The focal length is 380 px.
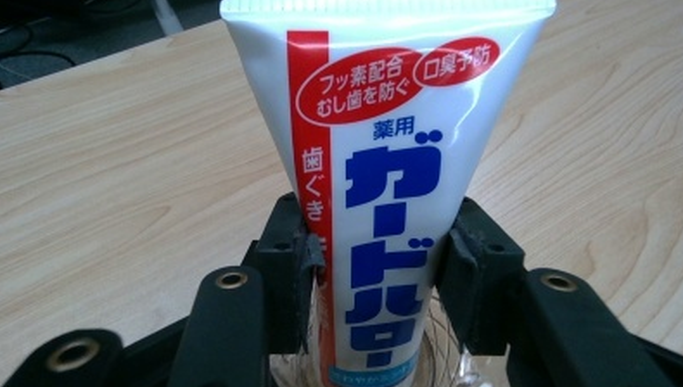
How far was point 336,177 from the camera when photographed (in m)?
0.074

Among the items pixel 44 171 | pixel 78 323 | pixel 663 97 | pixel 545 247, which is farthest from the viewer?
pixel 663 97

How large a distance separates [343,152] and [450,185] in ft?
0.078

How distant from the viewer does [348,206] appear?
0.078 meters

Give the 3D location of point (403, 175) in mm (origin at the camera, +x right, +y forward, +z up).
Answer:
(12, 75, 4)

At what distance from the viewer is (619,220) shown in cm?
23.1

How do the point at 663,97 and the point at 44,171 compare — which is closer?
the point at 44,171

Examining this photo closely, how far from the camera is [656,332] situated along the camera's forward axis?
7.65 inches

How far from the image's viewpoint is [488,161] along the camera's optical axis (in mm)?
255

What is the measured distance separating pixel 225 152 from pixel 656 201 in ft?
0.925

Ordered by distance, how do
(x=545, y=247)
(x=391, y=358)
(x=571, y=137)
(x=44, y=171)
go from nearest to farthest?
(x=391, y=358) < (x=545, y=247) < (x=44, y=171) < (x=571, y=137)

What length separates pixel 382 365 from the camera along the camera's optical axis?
104 mm

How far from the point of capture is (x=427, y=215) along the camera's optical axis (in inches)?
3.18

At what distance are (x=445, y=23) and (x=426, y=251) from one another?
0.048 meters

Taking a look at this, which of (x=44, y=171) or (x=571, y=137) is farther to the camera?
(x=571, y=137)

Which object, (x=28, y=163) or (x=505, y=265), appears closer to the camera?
(x=505, y=265)

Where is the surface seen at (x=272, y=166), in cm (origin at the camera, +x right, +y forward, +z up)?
(-4.6, 25.0, 1.8)

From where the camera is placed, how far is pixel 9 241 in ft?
0.710

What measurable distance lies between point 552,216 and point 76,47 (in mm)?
1662

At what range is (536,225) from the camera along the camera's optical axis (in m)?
0.228

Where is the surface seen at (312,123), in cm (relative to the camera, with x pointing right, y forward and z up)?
(-0.5, 6.8, 1.3)

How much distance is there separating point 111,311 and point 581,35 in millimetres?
418

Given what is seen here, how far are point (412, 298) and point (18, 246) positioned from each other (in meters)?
0.241
